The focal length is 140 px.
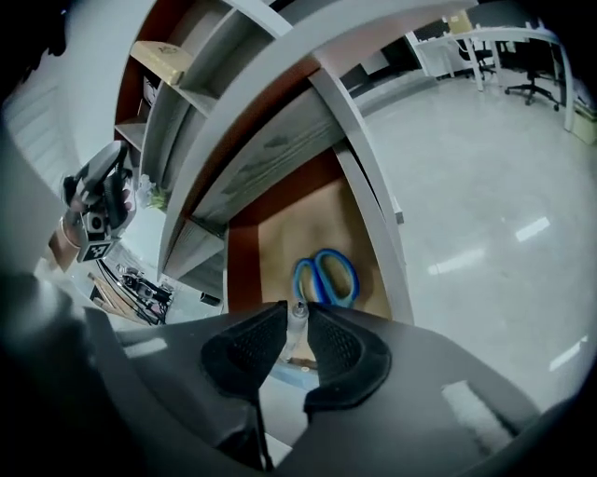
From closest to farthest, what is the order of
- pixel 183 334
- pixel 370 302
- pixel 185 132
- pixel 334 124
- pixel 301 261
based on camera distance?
pixel 183 334, pixel 334 124, pixel 370 302, pixel 301 261, pixel 185 132

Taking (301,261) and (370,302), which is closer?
(370,302)

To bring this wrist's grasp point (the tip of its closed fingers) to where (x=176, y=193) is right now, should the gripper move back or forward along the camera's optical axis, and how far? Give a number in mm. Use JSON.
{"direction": "back", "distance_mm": 25}

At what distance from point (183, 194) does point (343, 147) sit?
0.124m

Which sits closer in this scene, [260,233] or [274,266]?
[274,266]

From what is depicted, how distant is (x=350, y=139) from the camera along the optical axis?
0.260ft

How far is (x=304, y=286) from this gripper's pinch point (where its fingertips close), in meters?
0.047

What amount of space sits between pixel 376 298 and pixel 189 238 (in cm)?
26.0

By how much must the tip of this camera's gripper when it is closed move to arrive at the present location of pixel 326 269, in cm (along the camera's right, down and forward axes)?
(3.5, -1.6, 3.3)

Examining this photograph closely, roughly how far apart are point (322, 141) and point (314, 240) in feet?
0.332

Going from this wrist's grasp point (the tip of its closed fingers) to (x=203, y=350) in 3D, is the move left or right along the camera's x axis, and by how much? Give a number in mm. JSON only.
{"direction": "left", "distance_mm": 29}

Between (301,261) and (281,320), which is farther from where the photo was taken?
(301,261)

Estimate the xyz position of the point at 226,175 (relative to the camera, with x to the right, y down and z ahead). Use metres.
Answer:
(-0.066, -0.053, 0.116)

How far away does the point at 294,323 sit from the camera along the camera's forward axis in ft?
0.333

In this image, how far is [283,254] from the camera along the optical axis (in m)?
0.186

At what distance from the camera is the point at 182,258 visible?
270 millimetres

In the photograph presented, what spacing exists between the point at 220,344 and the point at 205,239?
186 mm

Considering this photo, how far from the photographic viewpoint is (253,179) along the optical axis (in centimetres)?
12.7

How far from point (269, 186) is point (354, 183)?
0.089 meters

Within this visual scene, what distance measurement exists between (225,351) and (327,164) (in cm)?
16.8

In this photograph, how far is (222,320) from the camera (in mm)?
64

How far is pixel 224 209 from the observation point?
161 millimetres

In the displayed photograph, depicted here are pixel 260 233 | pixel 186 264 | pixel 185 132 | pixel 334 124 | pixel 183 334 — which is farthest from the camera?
pixel 185 132

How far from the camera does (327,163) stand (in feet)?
0.455

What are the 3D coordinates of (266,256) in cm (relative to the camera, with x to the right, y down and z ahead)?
(-4.9, 3.5, 20.7)

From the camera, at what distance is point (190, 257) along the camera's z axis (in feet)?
0.847

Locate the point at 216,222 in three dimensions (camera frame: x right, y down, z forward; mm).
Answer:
(-117, -16, 185)
